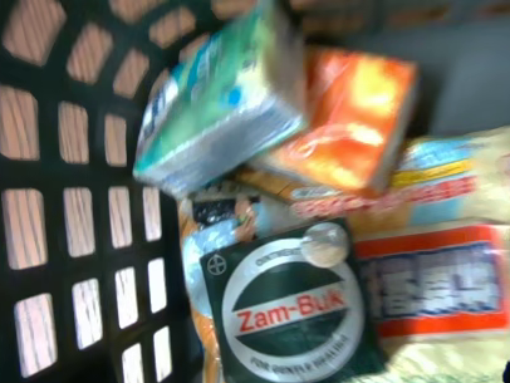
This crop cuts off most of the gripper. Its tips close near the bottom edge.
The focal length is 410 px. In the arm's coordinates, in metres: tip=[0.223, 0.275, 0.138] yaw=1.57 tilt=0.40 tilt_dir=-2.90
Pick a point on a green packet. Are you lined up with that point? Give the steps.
Green packet: pixel (295, 332)
Spot straight below the gripper: (320, 304)
Offset right in the image ≈ -0.009 m
Offset up in the image ≈ -0.011 m
Image right, in the arm's axes = (cos(yaw), sin(yaw)) = (cos(1.57), sin(1.57)) = (0.001, 1.000)
Image up, in the arm's axes = (-sin(yaw), cos(yaw)) = (-1.000, 0.001)
Move = offset right * image right + offset up * image up = -0.009 * (0.001, 1.000) + (-0.011) * (-1.000, 0.001) = (0.011, -0.009) m
Target = tip + move = (0.223, 0.275) + (0.011, -0.009) = (0.234, 0.266) m
Distance to move = sqrt(0.011^2 + (-0.009)^2) = 0.014 m
Lined up (within 0.02 m)? 0.014 < 0.02, so yes
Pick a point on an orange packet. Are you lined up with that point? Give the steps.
Orange packet: pixel (341, 157)
Spot straight below the gripper: (320, 304)
Offset right in the image ≈ 0.007 m
Offset up in the image ≈ 0.056 m
Image right, in the arm's axes = (cos(yaw), sin(yaw)) = (cos(1.57), sin(1.57)) = (0.001, 1.000)
Image up, in the arm's axes = (-sin(yaw), cos(yaw)) = (-1.000, 0.001)
Move = offset right * image right + offset up * image up = 0.007 * (0.001, 1.000) + 0.056 * (-1.000, 0.001) = (-0.056, 0.007) m
Target = tip + move = (0.223, 0.275) + (-0.056, 0.007) = (0.167, 0.282) m
Distance to move = sqrt((-0.056)^2 + 0.007^2) = 0.056 m
Lined up (within 0.02 m)? 0.056 >= 0.02, so no
